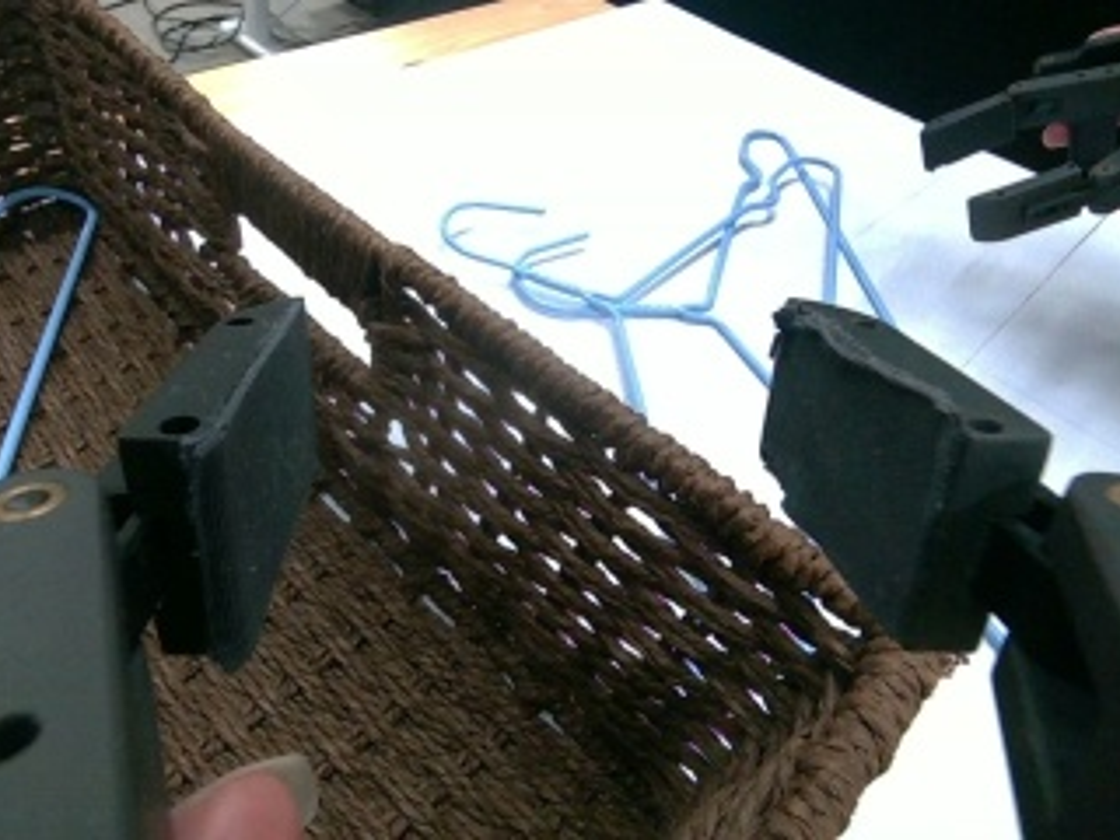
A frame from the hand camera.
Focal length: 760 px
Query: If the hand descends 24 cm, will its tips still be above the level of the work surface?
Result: no
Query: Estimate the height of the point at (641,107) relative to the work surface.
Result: It's 0.0 cm up.
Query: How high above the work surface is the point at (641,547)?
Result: Its height is 9.2 cm.
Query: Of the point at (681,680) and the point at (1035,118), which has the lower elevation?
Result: The point at (681,680) is lower.
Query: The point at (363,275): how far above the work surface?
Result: It's 10.1 cm up.
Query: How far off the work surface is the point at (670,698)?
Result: Its height is 5.9 cm.
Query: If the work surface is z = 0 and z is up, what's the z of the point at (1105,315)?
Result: Its height is 0.0 cm.
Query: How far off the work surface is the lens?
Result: It's 23.2 cm up.
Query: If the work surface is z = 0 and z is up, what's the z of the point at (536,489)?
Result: It's 8.2 cm up.
